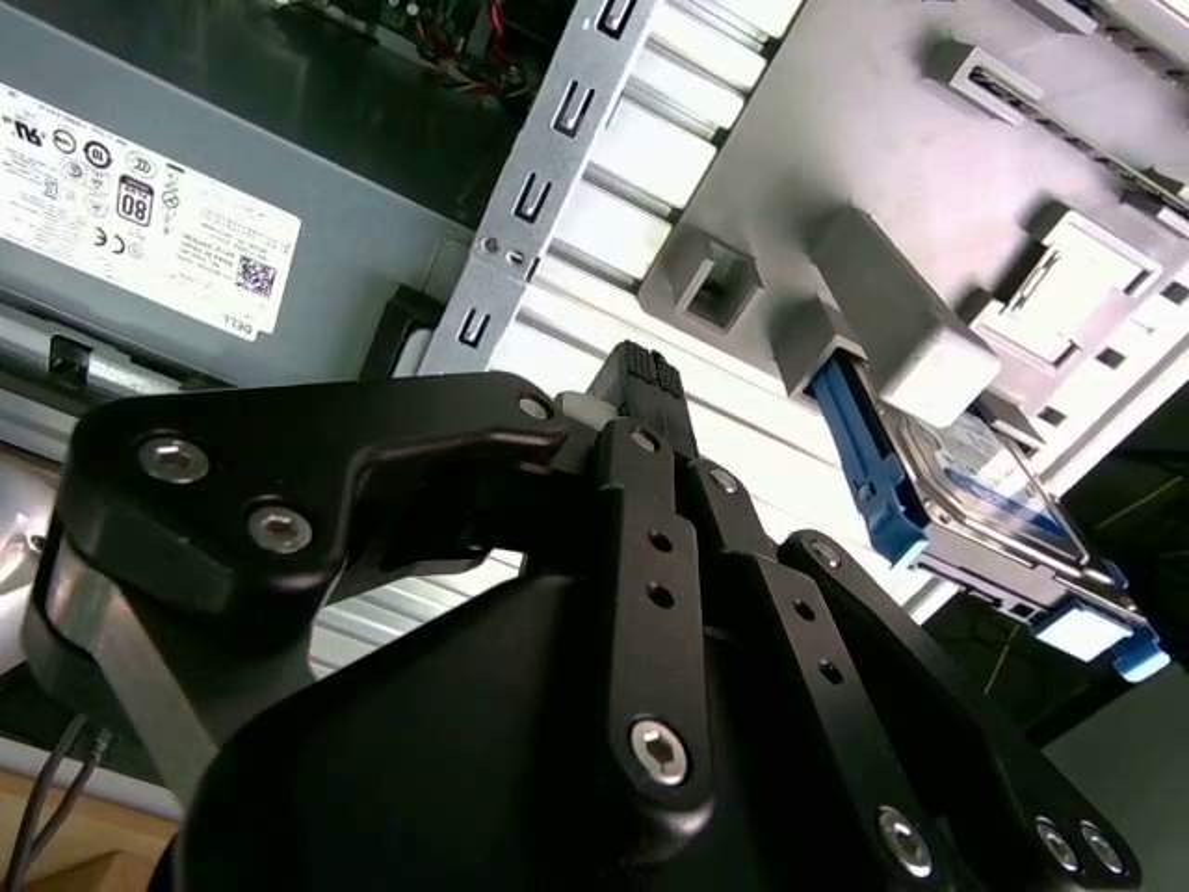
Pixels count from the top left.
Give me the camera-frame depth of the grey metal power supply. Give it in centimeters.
19.1
